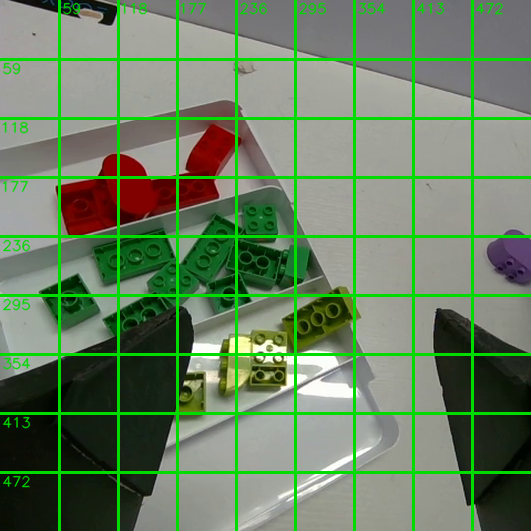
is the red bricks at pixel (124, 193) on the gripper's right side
no
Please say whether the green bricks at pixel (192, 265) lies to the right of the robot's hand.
no
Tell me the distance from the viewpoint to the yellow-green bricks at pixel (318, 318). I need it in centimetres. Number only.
39.2
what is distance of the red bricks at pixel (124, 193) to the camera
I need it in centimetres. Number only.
37.0
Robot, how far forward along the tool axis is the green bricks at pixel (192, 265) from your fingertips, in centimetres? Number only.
17.4
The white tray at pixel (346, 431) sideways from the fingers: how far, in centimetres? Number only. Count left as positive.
-2.3
